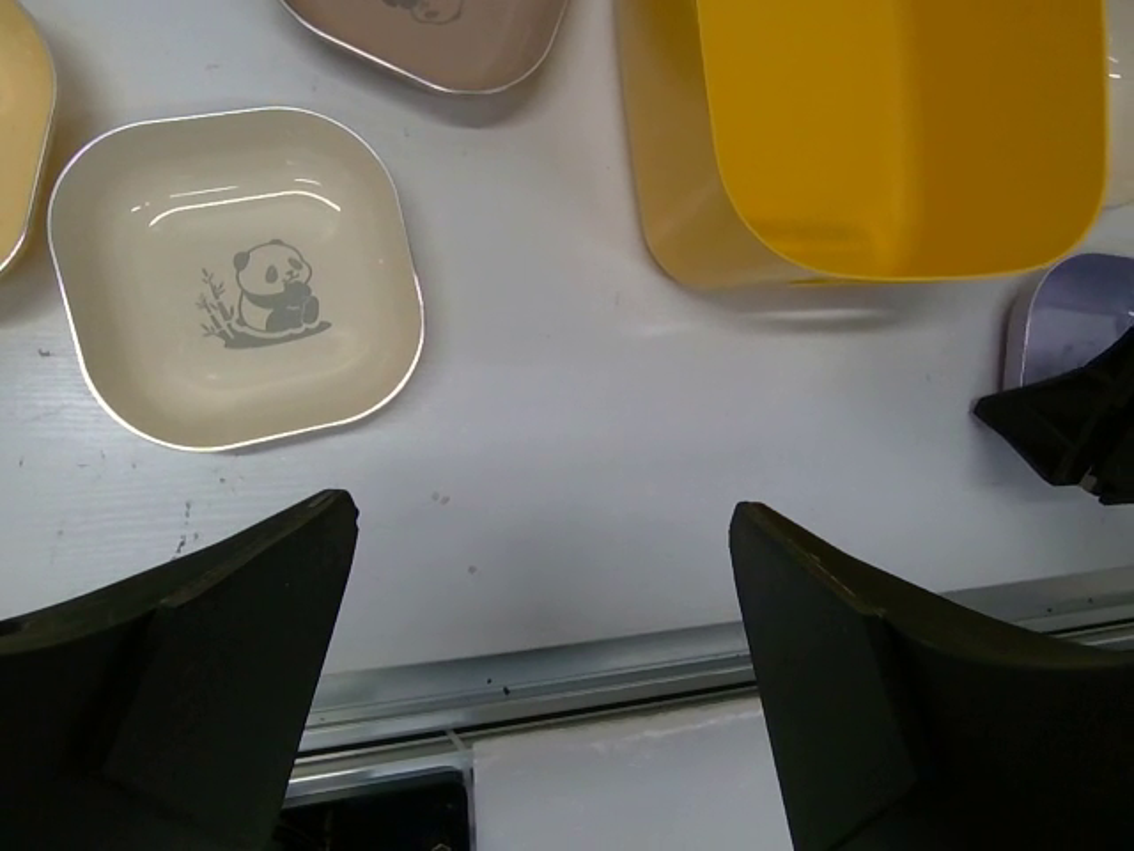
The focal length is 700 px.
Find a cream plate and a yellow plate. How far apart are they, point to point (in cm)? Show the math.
Cream plate: pixel (231, 247), depth ≈ 33.1 cm
Yellow plate: pixel (32, 78), depth ≈ 29.9 cm
Gap across the image ≈ 9.6 cm
Depth gap = 33.1 − 29.9 = 3.2 cm
Distance = √(gap across the image² + depth gap²) = √(9.6² + 3.2²) = 10.1 cm
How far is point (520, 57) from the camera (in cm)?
35.5
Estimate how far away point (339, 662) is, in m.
0.343
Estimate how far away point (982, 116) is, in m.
0.383
